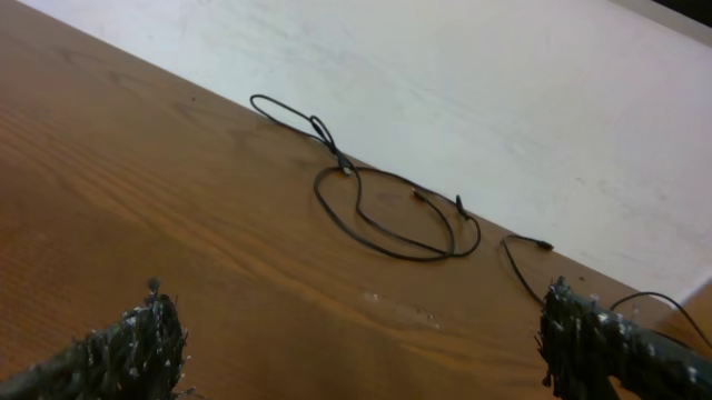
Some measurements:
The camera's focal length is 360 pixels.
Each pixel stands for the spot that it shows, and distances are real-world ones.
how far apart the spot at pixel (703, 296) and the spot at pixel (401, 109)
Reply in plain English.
Straight-line distance, the spot at pixel (703, 296) to the spot at pixel (401, 109): 618 mm.
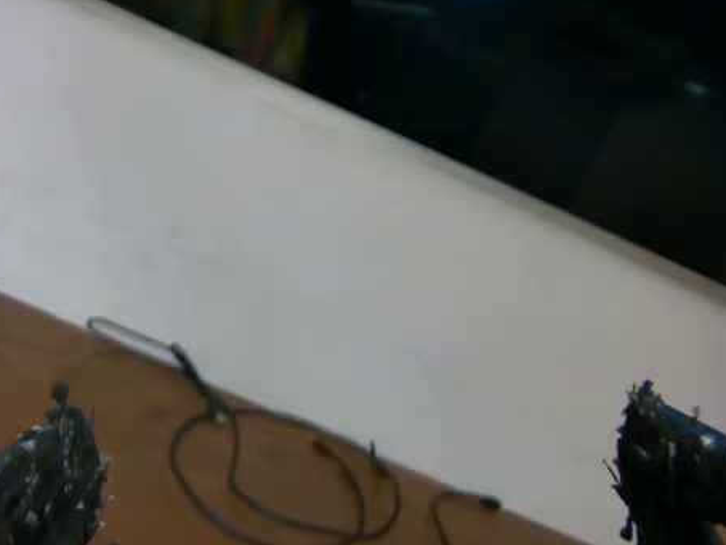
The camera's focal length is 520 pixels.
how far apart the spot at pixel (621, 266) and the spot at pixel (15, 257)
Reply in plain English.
Straight-line distance, the spot at pixel (621, 266) to the spot at pixel (15, 257): 753 mm.
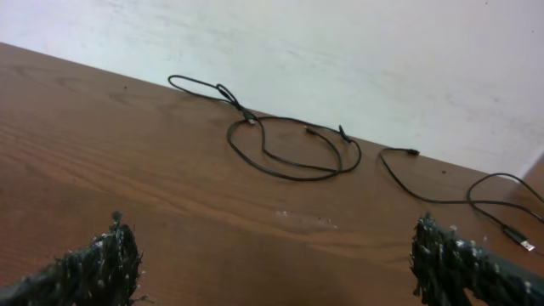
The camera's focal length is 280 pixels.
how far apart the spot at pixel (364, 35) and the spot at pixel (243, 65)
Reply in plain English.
Straight-line distance, the spot at pixel (364, 35) to the spot at pixel (243, 65): 249 mm.
